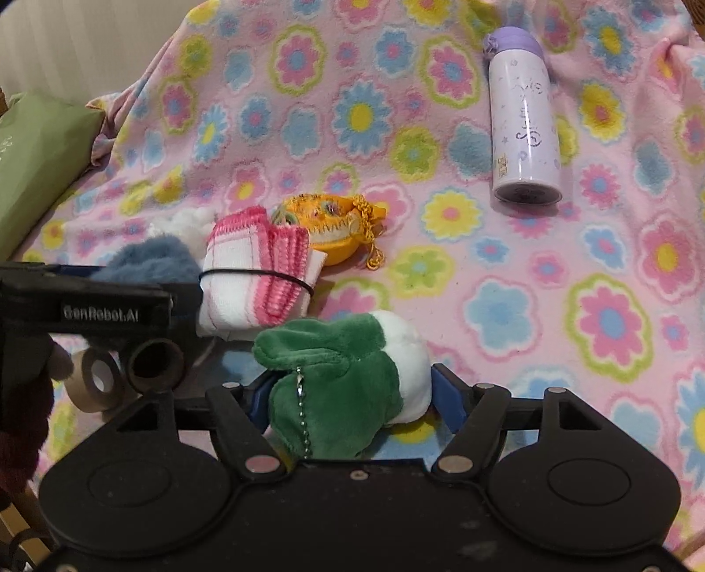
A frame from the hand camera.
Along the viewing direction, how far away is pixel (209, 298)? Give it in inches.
Close to 7.2 in.
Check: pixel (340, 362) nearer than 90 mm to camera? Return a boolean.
false
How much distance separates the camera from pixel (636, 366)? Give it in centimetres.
Around 14.2 cm.
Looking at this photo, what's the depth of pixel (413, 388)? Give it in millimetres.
Its depth is about 121 mm.
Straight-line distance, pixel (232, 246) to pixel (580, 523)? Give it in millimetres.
I get 207 mm.
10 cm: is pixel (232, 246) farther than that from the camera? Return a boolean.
true
